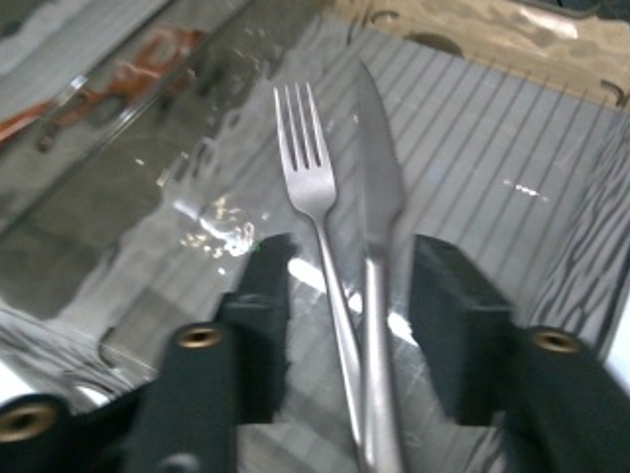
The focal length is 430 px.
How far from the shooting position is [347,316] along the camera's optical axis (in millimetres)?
180

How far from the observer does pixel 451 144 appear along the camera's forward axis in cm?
22.0

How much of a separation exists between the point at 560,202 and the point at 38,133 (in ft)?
0.711

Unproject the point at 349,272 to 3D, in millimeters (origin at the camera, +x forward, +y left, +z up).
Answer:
(191, -15, -16)

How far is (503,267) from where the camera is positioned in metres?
0.188

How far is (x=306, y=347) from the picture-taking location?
0.176 meters

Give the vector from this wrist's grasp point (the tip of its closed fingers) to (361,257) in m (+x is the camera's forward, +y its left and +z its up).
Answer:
(0.081, -0.014, -0.003)

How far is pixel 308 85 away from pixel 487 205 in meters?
0.116

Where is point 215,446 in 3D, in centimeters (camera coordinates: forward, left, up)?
(4.8, 1.1, -2.3)

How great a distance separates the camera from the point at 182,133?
205 millimetres

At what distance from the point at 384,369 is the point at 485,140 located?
5.04 inches

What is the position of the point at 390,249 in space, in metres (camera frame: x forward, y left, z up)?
(0.194, -0.034, -0.006)

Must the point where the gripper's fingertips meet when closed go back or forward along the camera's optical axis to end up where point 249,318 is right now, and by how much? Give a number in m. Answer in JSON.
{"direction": "back", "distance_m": 0.041}

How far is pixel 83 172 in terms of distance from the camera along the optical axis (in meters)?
0.162

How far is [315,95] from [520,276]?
0.460 ft

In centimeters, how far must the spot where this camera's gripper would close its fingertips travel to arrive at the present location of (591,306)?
7.1

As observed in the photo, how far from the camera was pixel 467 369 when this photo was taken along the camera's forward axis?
0.237ft

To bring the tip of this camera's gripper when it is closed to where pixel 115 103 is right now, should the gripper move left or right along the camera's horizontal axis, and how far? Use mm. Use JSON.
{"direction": "left", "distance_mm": 84}

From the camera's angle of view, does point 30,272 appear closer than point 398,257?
Yes

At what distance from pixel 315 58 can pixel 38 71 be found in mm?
175

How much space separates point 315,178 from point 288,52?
8.8 cm

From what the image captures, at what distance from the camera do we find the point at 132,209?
202mm

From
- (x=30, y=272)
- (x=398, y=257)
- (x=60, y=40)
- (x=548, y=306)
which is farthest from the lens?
(x=60, y=40)

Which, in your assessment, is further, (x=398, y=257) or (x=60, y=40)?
(x=60, y=40)

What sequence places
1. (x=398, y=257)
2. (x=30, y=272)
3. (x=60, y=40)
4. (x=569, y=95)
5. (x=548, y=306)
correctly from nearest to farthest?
(x=30, y=272) < (x=548, y=306) < (x=398, y=257) < (x=569, y=95) < (x=60, y=40)

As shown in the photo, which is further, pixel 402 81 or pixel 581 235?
pixel 402 81

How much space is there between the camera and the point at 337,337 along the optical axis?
0.176 m
